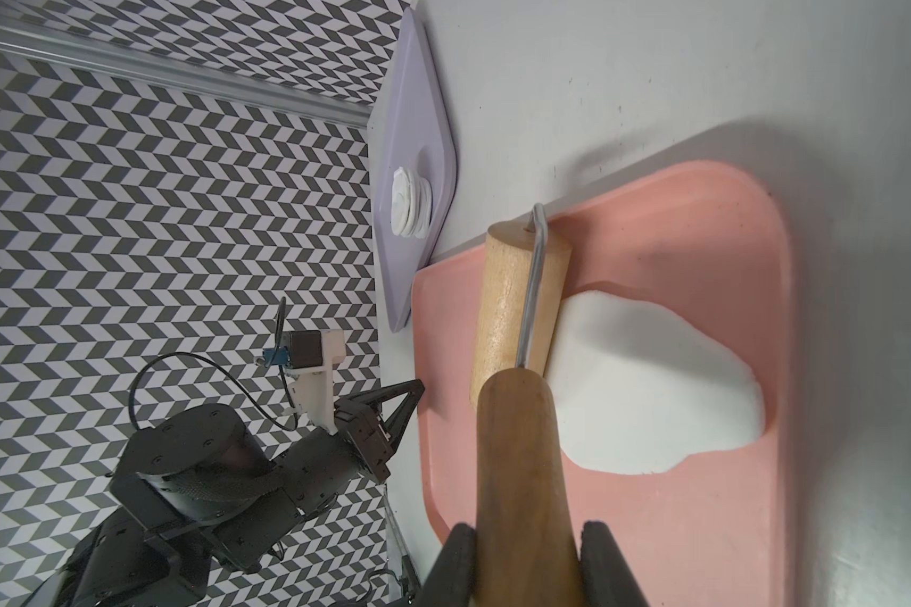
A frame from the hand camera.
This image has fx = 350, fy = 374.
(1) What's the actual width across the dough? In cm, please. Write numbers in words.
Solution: Seven centimetres.
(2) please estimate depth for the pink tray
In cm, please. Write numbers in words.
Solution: Fourteen centimetres.
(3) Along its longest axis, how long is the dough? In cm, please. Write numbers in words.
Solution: Ten centimetres.
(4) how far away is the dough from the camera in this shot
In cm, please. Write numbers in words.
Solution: Fourteen centimetres.
